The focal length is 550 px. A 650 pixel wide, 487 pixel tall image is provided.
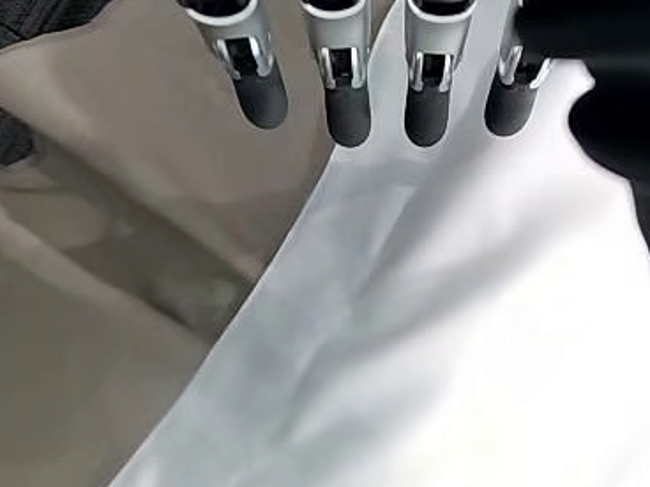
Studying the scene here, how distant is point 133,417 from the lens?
0.901ft

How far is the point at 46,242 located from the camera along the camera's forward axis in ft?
1.07

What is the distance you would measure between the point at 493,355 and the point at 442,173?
77 millimetres

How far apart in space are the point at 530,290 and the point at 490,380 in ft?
0.13

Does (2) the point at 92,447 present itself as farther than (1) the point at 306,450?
Yes

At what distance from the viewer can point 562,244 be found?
0.21m

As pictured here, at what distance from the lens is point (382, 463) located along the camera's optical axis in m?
0.20

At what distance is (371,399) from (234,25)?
0.473ft

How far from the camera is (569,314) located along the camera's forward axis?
0.21 m

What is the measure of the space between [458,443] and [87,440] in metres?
0.18

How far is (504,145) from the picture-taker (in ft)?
0.72

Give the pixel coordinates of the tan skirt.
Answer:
[34, 362]

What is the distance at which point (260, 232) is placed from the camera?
283mm

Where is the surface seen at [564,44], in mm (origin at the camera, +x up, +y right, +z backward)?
(21, 25, -56)

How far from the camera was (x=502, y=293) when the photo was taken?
0.21 metres

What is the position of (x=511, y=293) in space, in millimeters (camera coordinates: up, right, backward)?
(-20, 73, -211)

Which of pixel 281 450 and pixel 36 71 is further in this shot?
pixel 36 71
